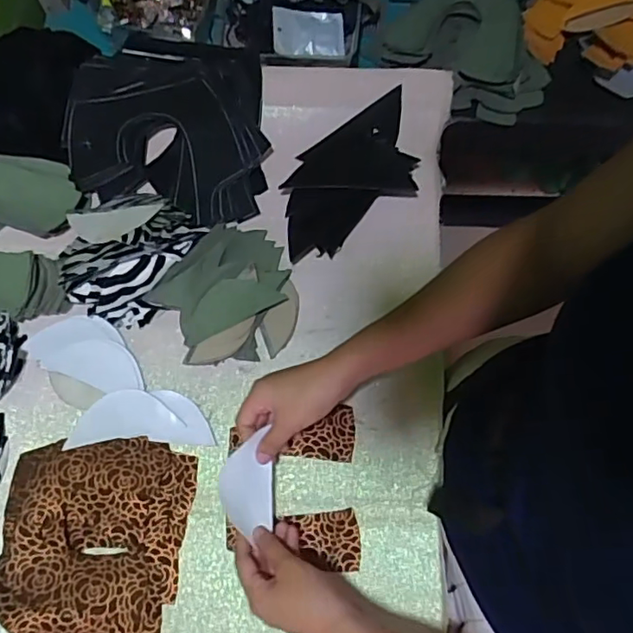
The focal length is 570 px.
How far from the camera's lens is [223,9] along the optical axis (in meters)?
0.834

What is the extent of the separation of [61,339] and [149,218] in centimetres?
15.5

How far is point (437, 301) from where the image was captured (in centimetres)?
46.5

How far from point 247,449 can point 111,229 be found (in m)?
0.257

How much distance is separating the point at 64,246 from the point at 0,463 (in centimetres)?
23.4

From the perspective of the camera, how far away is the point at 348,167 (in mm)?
628

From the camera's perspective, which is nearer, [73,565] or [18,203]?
[73,565]

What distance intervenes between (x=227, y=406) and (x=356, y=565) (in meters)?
0.193

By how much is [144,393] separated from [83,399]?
0.206 feet

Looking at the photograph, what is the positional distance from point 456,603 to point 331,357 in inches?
10.39

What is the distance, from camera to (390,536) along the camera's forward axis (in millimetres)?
524

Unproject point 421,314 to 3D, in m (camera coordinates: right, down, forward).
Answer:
(0.085, -0.001, 0.467)

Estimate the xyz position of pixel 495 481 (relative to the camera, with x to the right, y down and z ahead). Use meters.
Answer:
(0.125, 0.116, 0.400)

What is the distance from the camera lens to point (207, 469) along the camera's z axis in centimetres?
54.0

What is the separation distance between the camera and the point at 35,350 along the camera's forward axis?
569 millimetres

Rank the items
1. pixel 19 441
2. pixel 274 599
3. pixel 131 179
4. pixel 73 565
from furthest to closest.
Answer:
1. pixel 131 179
2. pixel 19 441
3. pixel 73 565
4. pixel 274 599

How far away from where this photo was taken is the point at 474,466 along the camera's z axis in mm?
427

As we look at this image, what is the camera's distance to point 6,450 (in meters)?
0.542

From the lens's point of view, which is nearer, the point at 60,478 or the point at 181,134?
the point at 60,478

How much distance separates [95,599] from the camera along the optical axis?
480mm

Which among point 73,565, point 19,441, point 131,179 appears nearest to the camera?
point 73,565

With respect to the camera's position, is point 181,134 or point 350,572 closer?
point 350,572

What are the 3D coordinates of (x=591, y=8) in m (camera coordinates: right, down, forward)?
(0.379, -0.424, 0.825)
